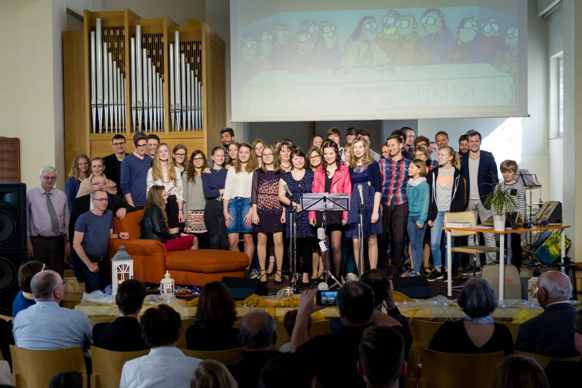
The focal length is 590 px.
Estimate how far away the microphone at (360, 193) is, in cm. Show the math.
Edge pixels: (360, 184), (361, 204)
True size across the line of sight ≈ 18.9 cm
Size in the image = √((361 − 360)² + (204 − 184)²) = 20 px
Distance = focal length × true size / size in the image = 590 × 18.9 / 20 = 557.5 cm
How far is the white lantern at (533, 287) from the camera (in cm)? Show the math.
Edge pixels: (533, 276), (532, 301)
True size across the line of sight ≈ 21.4 cm
Size in the image = √((533 − 532)² + (301 − 276)²) = 25 px
Distance = focal length × true size / size in the image = 590 × 21.4 / 25 = 505.0 cm
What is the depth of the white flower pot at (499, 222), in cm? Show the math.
Edge pixels: (499, 214), (499, 231)
True size across the line of sight ≈ 15.3 cm
Size in the image = 231 − 214 = 17 px
Distance = focal length × true size / size in the image = 590 × 15.3 / 17 = 531.0 cm
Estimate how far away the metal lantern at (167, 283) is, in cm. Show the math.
Edge pixels: (167, 270), (167, 296)
True size across the line of sight ≈ 22.2 cm
Size in the image = 296 − 270 = 26 px
Distance = focal length × true size / size in the image = 590 × 22.2 / 26 = 503.8 cm
